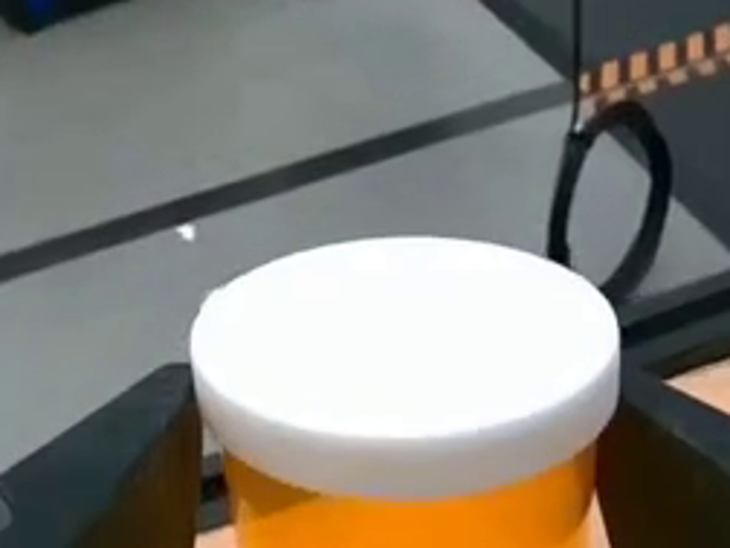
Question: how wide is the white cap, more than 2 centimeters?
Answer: yes

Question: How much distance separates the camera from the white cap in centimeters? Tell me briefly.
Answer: 9.2 centimeters from the camera.

